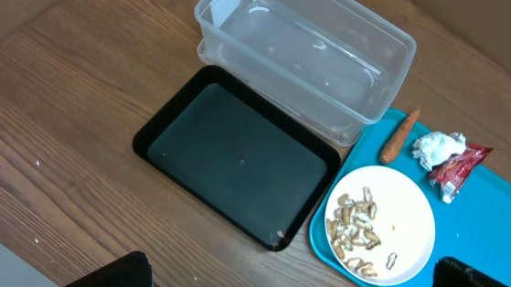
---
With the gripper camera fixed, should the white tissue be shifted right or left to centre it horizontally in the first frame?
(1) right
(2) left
2

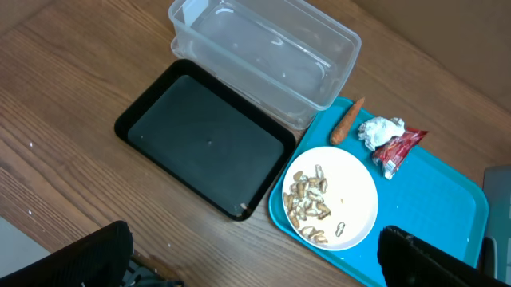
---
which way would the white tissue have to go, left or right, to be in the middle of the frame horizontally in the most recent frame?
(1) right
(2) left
2

